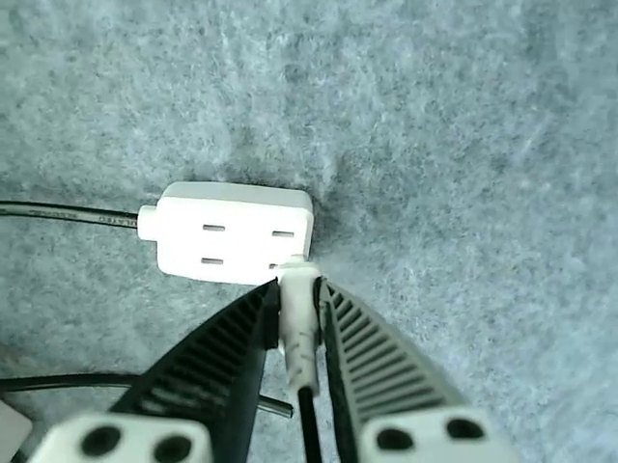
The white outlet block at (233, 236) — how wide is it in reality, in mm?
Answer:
Probably around 34 mm.
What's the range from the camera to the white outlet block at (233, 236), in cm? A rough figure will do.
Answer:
14 cm.
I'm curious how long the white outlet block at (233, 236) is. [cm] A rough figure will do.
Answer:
That's around 6 cm.
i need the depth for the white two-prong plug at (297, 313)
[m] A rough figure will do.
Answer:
Depth: 0.13 m.
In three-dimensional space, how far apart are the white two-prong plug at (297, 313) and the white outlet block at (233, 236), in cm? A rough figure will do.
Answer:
Approximately 3 cm.
